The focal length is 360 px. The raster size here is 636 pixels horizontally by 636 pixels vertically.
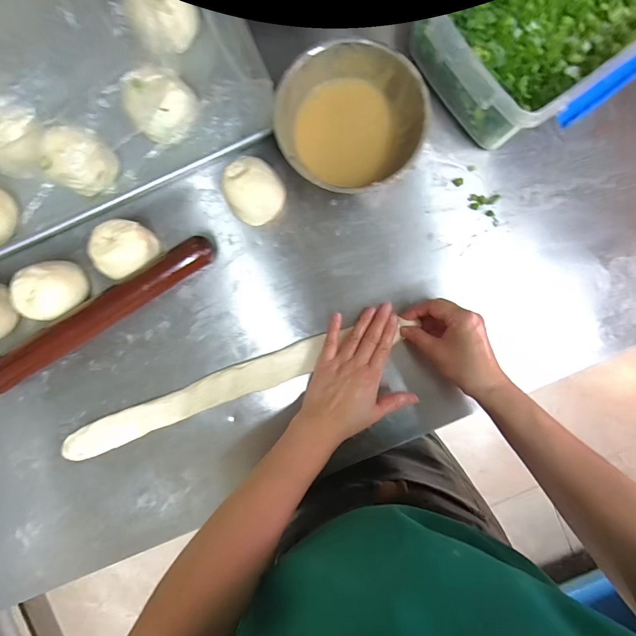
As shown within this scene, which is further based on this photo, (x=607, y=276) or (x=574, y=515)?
(x=607, y=276)

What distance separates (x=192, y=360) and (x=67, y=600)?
1492 millimetres

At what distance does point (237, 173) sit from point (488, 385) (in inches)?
14.41

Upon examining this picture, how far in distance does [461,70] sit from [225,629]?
556 mm

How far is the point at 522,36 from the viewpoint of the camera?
445 mm

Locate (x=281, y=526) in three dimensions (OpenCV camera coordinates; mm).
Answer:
(-34, 192, 328)

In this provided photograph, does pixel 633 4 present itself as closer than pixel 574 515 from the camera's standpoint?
No

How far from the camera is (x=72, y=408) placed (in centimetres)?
47.2

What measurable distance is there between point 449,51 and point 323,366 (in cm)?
37.0

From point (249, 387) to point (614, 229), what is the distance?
516mm

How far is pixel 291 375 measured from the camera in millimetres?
450

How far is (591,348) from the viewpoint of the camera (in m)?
0.475

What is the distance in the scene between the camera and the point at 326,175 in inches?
18.45

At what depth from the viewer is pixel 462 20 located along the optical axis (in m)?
0.411

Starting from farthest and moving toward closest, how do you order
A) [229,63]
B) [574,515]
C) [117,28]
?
1. [229,63]
2. [117,28]
3. [574,515]

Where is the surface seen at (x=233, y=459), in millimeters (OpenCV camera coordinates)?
(-113, 188, 475)

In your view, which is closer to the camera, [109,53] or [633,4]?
[109,53]

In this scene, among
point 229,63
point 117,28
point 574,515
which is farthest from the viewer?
point 229,63

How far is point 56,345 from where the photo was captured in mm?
447

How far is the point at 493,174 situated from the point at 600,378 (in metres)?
1.418

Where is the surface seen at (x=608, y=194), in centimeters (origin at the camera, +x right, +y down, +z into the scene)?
(38.0, -16.2, 46.8)

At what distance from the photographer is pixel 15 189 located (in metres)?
0.452

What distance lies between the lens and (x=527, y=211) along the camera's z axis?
0.466 meters
